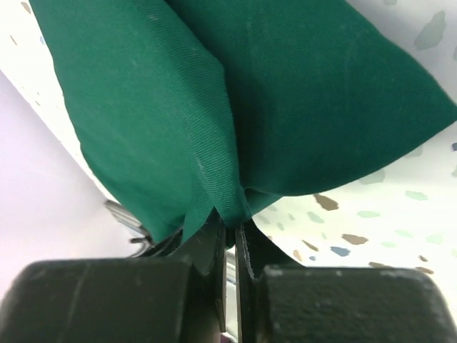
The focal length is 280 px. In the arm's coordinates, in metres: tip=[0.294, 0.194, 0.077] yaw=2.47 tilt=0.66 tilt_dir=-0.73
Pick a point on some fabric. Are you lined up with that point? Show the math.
Fabric: pixel (238, 105)
Going straight down, the gripper lands at: (253, 186)
Error right in the image ≈ -0.018 m
Error up in the image ≈ 0.042 m
Image right, in the arm's axes = (cos(yaw), sin(yaw)) = (cos(2.47), sin(2.47)) = (-0.783, 0.622)
Image up, in the arm's axes = (-sin(yaw), cos(yaw)) = (-0.622, -0.783)
Move = error right × image right + error up × image up = -0.018 × (-0.783, 0.622) + 0.042 × (-0.622, -0.783) = (-0.012, -0.044) m
Goal = tip + move = (0.294, 0.194) + (-0.012, -0.044) = (0.282, 0.150) m
Length of the move = √((-0.012)² + (-0.044)²) = 0.046 m
Lined up (within 0.02 m)? 0.046 ≥ 0.02, so no
